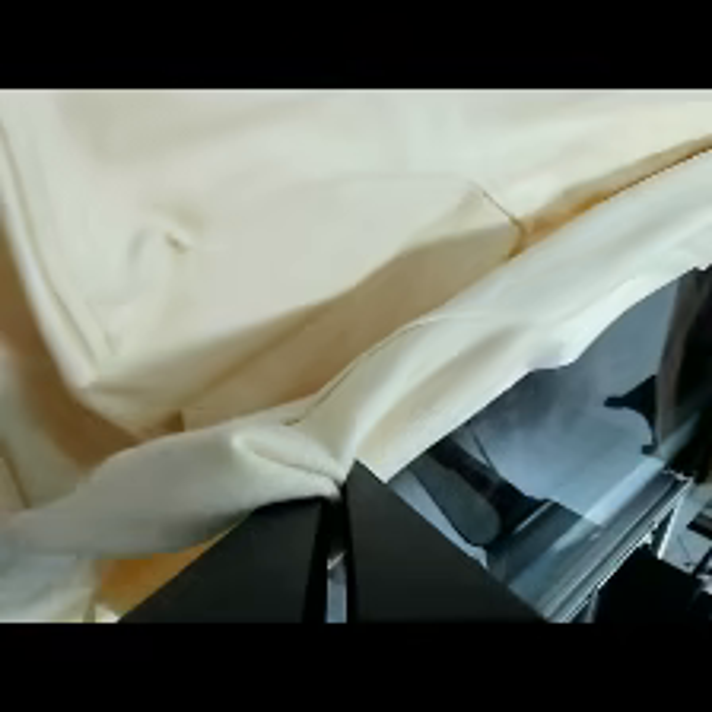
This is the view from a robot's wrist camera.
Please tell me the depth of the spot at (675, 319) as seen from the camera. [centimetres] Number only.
74.5
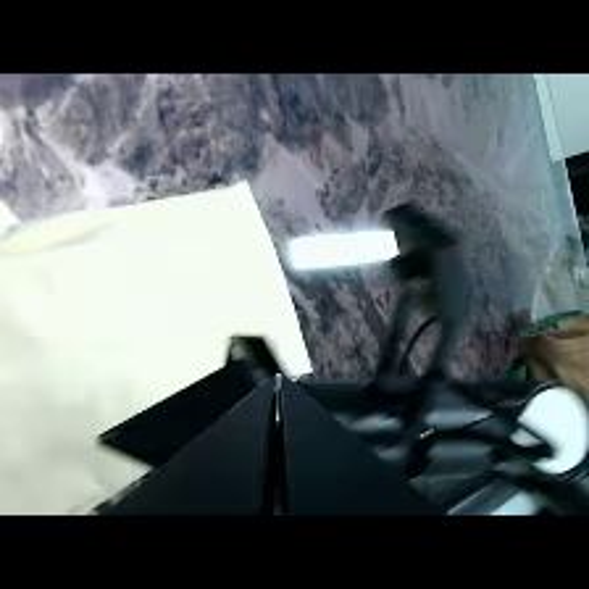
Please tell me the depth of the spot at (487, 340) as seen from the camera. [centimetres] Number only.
92.7
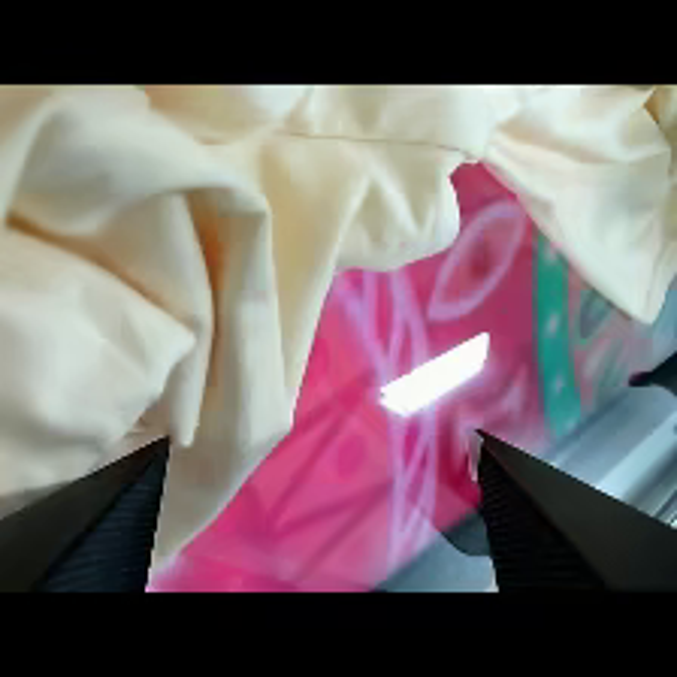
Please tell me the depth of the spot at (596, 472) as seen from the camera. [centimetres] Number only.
50.5
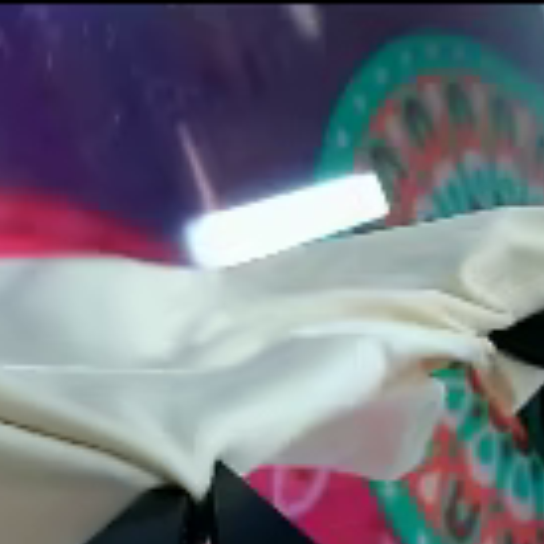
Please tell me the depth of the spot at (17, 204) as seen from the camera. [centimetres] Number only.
55.4
